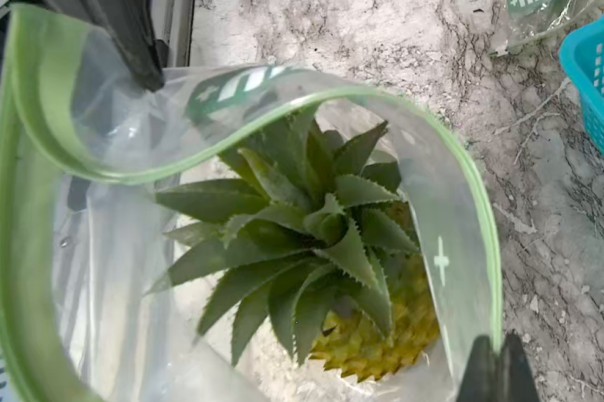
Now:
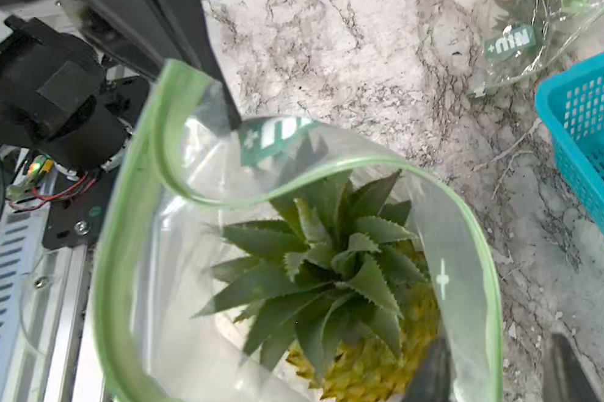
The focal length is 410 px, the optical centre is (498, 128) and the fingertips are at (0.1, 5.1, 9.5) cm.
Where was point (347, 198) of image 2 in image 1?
[326, 154]
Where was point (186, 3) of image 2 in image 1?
out of view
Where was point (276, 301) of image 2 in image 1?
[240, 270]
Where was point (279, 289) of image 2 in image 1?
[243, 257]
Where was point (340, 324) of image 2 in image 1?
[324, 296]
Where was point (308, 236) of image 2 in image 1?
[273, 197]
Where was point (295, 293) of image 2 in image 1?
[263, 261]
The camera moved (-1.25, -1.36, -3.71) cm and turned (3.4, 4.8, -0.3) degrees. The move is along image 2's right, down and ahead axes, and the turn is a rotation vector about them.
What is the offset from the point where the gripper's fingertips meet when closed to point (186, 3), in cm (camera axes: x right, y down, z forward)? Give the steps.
Same point in image 1: out of view, so can't triangulate
Depth ≈ 15.4 cm
Right of the camera ≈ -11.7 cm
Down from the camera ≈ -4.4 cm
Offset = (right, down, depth) − fingertips = (-11.7, -4.4, 15.4) − (0.1, 5.1, 9.5) = (-11.8, -9.5, 5.9) cm
If I closed now, would that point be between the fingertips? no
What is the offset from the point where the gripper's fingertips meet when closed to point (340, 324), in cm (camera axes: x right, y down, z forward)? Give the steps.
Same point in image 1: (324, 296)
Lens distortion: small
With the camera's turn undone = (324, 296) rotated by (-3.4, -4.8, 0.3) degrees = (275, 332)
Shift in x = 275 − 340 = -65 px
Pixels from centre = 275 − 498 = -223 px
Depth = (focal length × move right − pixels from centre × move ahead) / shift = (410 × (-1.25) − (-223) × (-3.71)) / (-65) = (-512.5 − 827.33) / (-65) = -1339.83 / (-65) = 20.6 cm
Right of the camera ≈ -7.9 cm
Down from the camera ≈ 9.2 cm
Offset = (right, down, depth) − fingertips = (-7.9, 9.2, 20.6) − (0.1, 5.1, 9.5) = (-8.0, 4.1, 11.1) cm
If I closed now, would that point be between the fingertips? no
